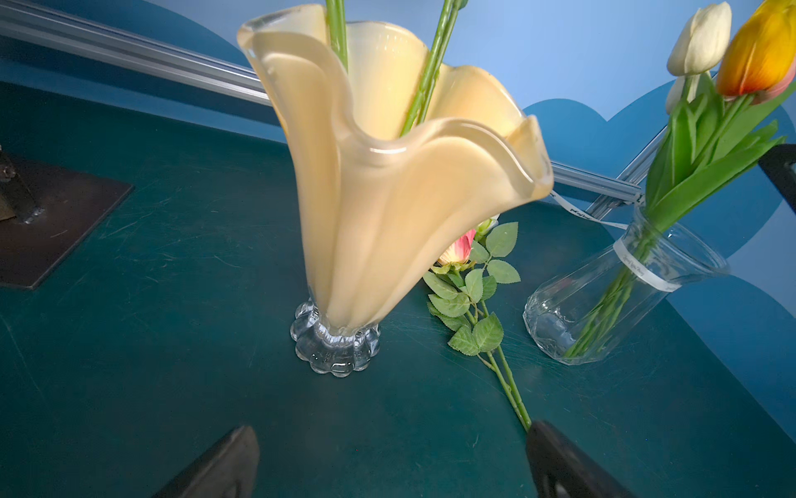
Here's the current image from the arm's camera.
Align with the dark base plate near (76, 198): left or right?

Left

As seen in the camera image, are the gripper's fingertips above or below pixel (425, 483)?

Above

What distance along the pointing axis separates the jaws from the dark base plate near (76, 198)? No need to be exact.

21 cm

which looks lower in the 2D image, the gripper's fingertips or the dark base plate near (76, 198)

The gripper's fingertips

